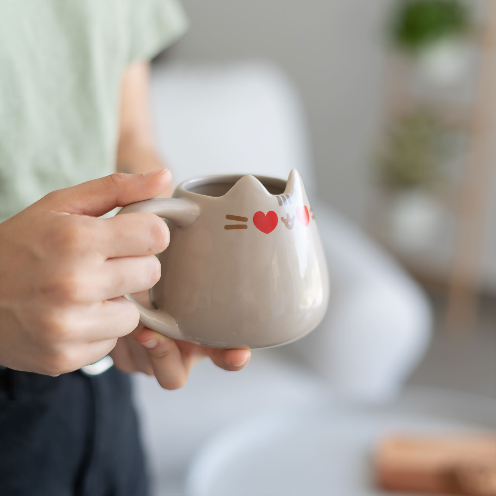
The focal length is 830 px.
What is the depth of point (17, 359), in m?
0.484
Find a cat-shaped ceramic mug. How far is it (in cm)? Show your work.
Position in the image: (237, 263)
Edges: (126, 297), (319, 237)
Apparent size = √((319 - 126)² + (297 - 237)²) = 202 px
Real size ≈ 12.9 cm
Distance from the camera = focal length × real size / apparent size = 830 × 12.9 / 202 = 53.0 cm
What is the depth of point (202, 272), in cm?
52.4
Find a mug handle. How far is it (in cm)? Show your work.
Position in the image: (180, 219)
Edges: (158, 331), (167, 198)
Apparent size = √((167 - 158)² + (331 - 198)²) = 133 px
Real size ≈ 8.5 cm
Distance from the camera = focal length × real size / apparent size = 830 × 8.5 / 133 = 53.0 cm
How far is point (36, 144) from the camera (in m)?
0.606
